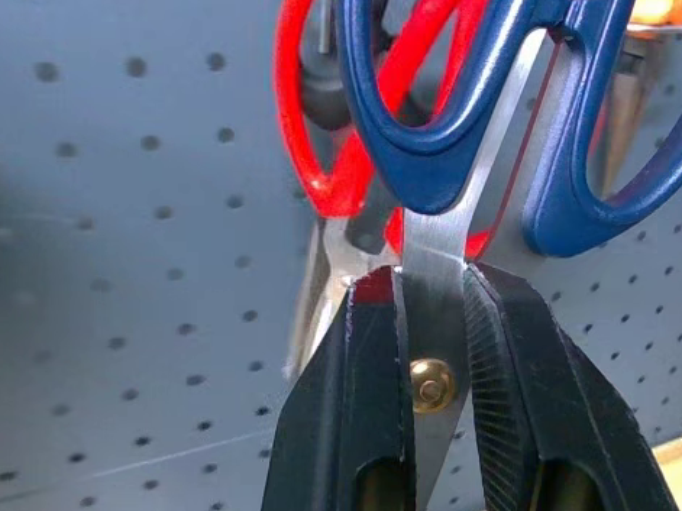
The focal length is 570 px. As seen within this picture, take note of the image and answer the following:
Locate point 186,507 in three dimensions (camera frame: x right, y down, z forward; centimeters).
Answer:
(-7.4, 12.1, 28.1)

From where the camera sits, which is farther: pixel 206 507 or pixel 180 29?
pixel 206 507

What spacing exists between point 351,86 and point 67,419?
21.5 centimetres

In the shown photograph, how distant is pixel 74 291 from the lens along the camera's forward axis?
219mm

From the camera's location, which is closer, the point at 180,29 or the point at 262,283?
the point at 180,29

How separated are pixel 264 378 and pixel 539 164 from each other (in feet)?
0.631

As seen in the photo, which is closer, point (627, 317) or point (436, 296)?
point (436, 296)

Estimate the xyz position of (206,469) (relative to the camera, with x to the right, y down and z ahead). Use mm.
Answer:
(-63, 101, 276)

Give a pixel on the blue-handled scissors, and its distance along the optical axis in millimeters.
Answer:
(436, 245), 95 millimeters

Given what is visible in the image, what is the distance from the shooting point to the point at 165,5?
0.185 m

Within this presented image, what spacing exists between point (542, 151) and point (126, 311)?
18.3 centimetres

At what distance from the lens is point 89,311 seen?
0.224 m

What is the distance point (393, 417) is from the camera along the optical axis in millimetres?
65

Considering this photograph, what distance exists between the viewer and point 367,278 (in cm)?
9.5

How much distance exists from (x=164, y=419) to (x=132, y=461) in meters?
0.026

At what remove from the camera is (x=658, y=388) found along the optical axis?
1.141 feet

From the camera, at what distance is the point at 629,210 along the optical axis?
9.9 cm

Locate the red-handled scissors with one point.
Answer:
[307, 145]

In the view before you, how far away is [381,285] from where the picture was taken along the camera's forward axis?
0.091 metres
